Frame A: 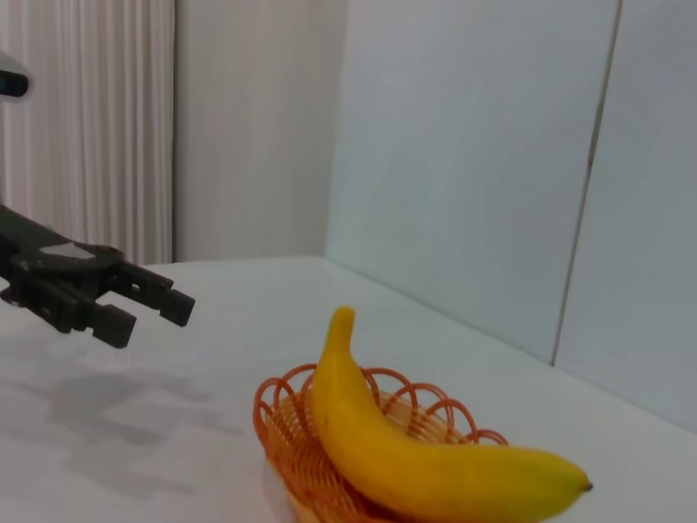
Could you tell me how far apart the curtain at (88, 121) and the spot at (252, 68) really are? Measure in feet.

About 1.8 feet

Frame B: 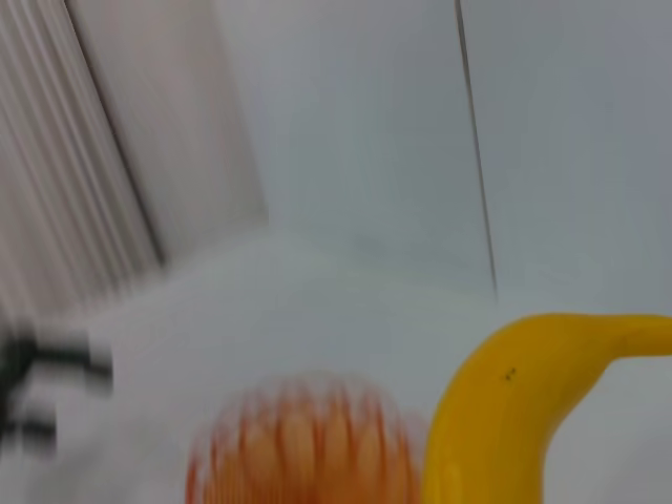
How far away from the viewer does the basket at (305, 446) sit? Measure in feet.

About 1.4 feet

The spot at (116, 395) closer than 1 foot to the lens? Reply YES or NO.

NO

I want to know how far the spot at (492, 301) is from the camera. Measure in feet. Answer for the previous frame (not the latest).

About 2.1 feet

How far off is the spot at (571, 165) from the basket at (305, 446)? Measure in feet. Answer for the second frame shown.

About 0.9 feet

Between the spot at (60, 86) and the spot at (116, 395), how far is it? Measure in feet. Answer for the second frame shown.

About 4.8 feet

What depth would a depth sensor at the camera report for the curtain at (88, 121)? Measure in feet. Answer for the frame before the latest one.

About 5.8 feet

